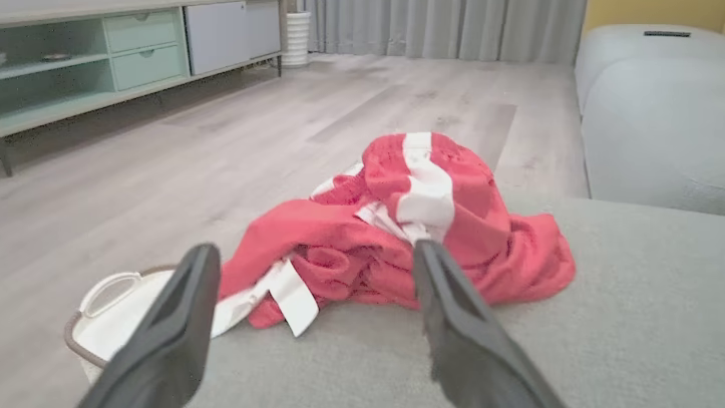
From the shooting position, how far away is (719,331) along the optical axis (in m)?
0.33

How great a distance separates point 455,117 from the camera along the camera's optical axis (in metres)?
2.31

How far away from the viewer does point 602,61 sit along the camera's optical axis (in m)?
1.85

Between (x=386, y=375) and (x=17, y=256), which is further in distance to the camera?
(x=17, y=256)

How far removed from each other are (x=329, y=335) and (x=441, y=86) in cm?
278.4

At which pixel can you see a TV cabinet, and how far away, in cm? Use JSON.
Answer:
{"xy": [92, 57], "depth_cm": 183.2}

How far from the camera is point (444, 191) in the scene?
32.2cm

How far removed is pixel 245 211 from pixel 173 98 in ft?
5.09

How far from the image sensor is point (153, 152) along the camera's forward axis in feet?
5.98

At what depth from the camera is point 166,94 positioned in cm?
270.1

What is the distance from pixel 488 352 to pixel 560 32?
160.62 inches

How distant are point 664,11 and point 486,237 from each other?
2905mm

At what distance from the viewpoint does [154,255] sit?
3.732 feet

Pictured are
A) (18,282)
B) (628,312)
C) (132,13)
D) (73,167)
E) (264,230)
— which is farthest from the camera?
(132,13)

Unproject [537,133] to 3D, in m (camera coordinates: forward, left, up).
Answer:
(2.087, -0.714, 0.287)

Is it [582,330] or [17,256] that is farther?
[17,256]

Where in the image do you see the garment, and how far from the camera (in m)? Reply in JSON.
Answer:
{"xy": [393, 233], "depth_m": 0.345}

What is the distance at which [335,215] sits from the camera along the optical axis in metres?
0.37

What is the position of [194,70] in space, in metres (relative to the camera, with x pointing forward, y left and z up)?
(2.364, 0.834, 0.663)
